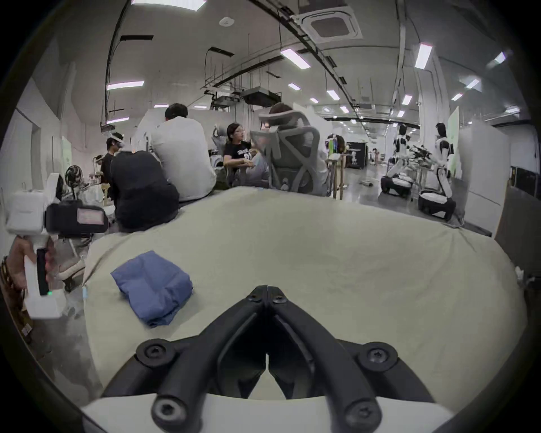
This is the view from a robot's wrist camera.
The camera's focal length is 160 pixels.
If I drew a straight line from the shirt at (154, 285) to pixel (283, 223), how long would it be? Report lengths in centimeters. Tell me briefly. From the shirt at (154, 285) to pixel (283, 223) it is 49.5 centimeters.
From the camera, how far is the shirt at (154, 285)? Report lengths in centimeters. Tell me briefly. The shirt at (154, 285) sits 25.9 centimeters from the camera.
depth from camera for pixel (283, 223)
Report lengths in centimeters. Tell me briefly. Pixel (283, 223) sits 64.0 centimeters from the camera.
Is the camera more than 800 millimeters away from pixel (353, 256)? No
